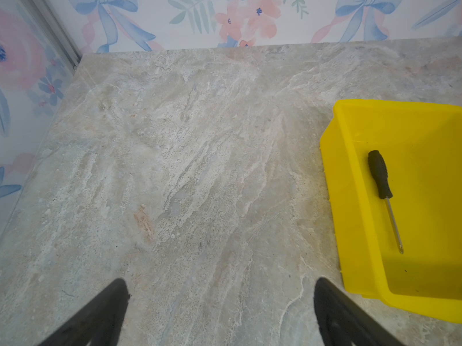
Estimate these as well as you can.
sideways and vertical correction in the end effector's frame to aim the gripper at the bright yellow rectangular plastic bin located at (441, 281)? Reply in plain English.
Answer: Shift 273 mm to the right and 127 mm down.
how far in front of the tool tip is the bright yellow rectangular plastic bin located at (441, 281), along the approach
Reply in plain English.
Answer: Something like 94 mm.
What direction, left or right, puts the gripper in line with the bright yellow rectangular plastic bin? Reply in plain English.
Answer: Right, I think.
